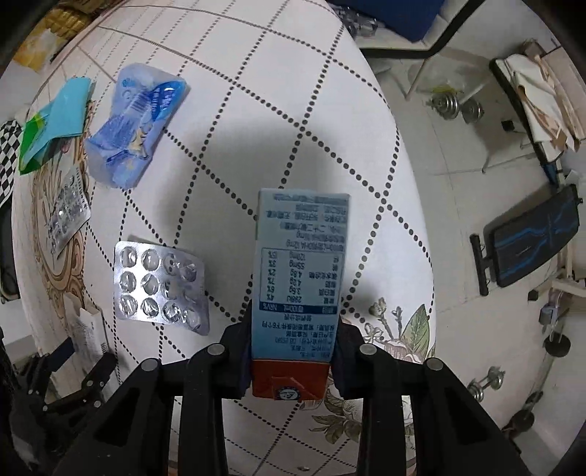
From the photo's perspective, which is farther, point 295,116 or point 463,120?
point 463,120

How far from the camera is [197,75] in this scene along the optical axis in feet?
0.401

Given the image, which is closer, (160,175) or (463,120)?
(160,175)

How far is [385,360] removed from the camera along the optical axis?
0.067 metres

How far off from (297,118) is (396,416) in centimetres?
14.6

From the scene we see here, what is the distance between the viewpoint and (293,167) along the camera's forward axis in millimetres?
122

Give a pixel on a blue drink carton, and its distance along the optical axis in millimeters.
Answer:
[299,271], 75 millimeters

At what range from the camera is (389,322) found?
0.406 feet

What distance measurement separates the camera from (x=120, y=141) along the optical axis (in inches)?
4.30

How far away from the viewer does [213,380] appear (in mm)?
60

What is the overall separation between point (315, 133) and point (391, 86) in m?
1.040

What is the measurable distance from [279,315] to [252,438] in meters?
0.164

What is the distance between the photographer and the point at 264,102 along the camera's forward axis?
12.0 centimetres

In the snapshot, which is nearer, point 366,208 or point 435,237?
point 366,208

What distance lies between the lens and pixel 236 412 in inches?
5.69

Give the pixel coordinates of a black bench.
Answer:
(531, 242)

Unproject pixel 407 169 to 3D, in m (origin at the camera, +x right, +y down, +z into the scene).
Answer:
(0.068, -0.047, 0.115)

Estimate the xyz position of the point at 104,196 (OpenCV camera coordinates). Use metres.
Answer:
(-0.160, -0.046, 0.140)

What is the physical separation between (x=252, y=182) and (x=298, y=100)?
6.0 cm
